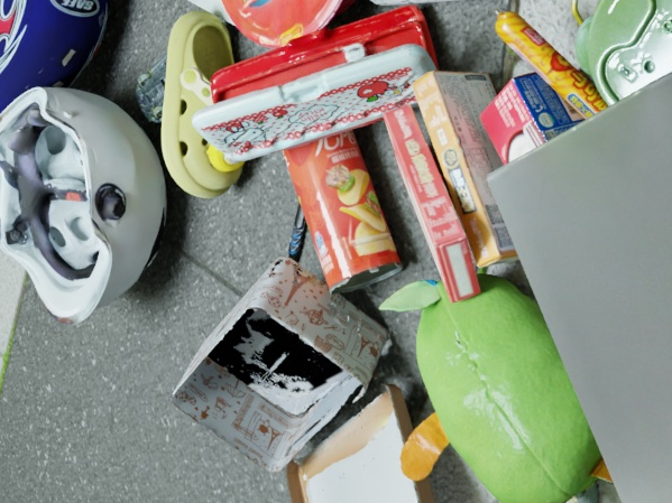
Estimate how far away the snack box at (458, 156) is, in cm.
79.4
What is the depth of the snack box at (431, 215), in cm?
80.9
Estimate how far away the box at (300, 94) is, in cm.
85.0
